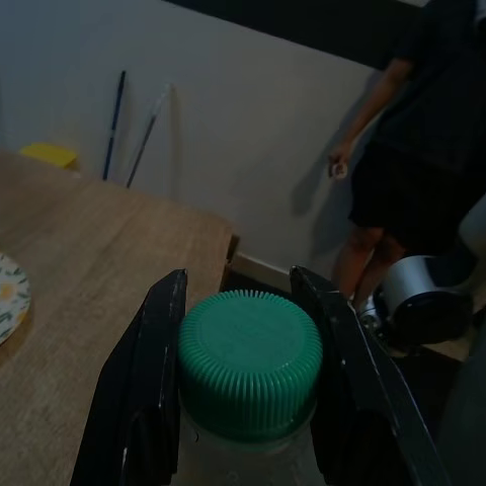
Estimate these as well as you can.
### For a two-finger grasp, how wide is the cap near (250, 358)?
~0.025 metres

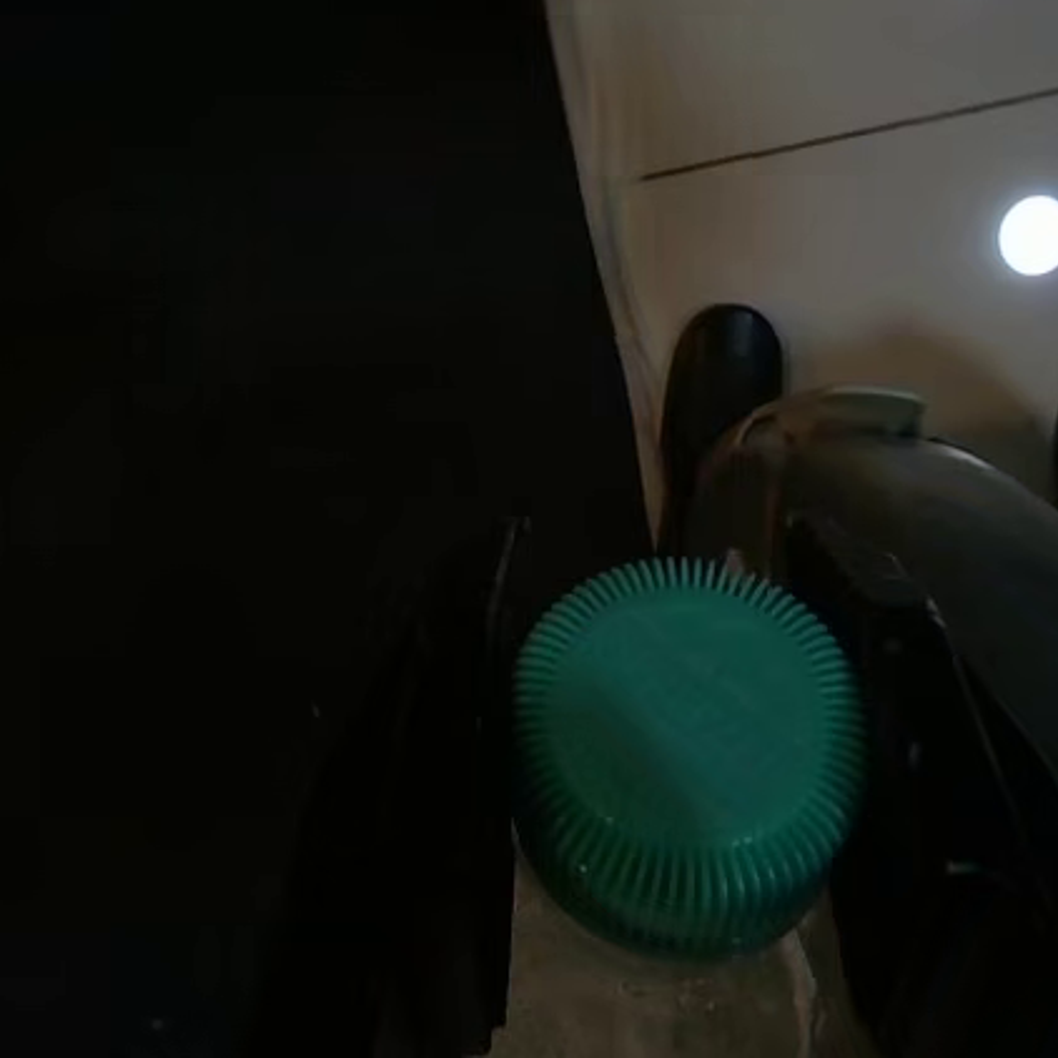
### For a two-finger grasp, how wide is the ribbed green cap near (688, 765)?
~0.027 metres

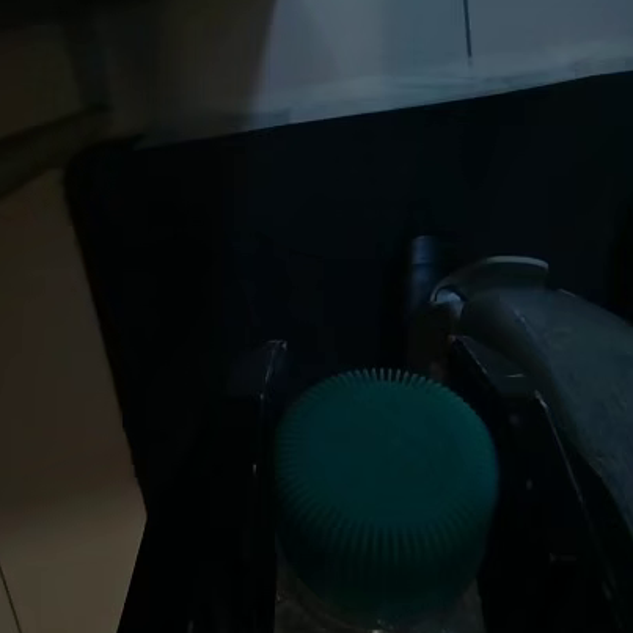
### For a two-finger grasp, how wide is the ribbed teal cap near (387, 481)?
~0.026 metres

